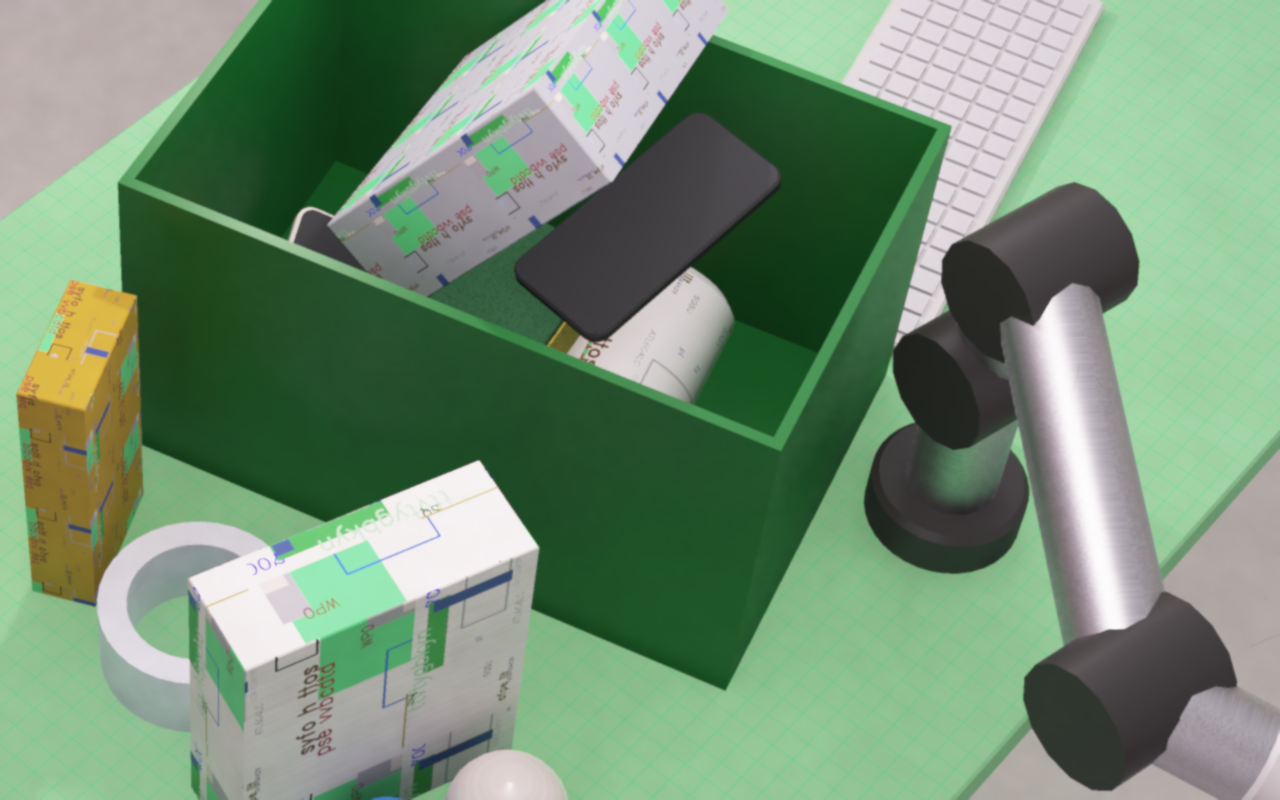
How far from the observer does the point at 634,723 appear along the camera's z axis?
5.576ft

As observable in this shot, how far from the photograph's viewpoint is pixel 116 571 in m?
1.669

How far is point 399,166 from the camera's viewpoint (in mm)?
1633

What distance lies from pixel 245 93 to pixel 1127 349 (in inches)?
22.63

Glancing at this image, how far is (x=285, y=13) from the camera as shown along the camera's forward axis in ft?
5.717

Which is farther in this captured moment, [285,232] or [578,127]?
[285,232]

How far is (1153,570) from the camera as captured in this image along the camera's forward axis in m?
1.527

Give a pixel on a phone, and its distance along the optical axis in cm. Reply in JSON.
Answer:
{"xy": [647, 227], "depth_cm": 169.2}

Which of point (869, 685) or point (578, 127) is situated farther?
point (869, 685)

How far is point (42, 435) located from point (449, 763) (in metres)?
0.278

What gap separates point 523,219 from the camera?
159.2cm

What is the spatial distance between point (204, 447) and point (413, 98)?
0.857ft

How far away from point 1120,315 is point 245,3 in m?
1.469

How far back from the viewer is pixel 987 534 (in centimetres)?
176.5

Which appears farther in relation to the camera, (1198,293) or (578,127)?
(1198,293)

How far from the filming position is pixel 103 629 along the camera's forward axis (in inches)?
64.73

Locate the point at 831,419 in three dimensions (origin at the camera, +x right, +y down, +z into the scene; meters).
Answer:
(0.106, 0.011, 1.700)

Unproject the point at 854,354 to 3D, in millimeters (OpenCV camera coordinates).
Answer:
(118, -25, 1686)
